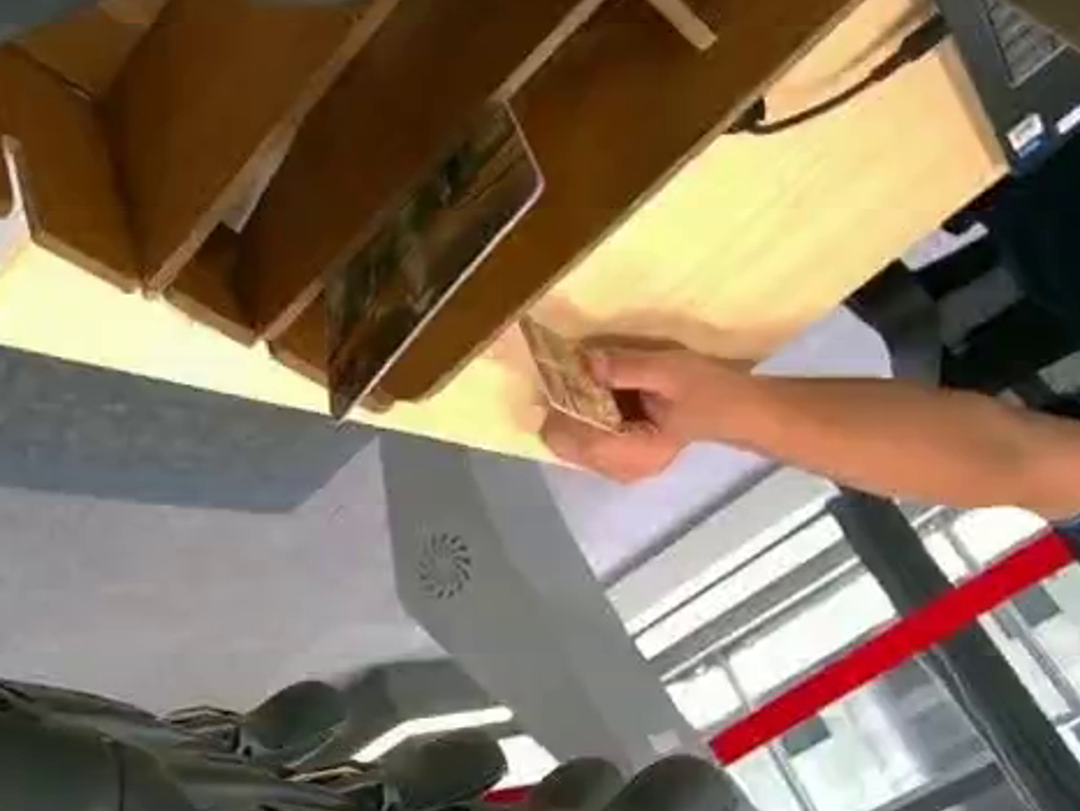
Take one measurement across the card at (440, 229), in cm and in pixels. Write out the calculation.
Real size ≈ 5.4 cm
Endpoints: (329, 359), (523, 135)
Size in the image = √((523 − 329)² + (359 − 135)²) = 296 px
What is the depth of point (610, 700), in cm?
124.0
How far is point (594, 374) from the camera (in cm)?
54.2
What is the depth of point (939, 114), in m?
0.479
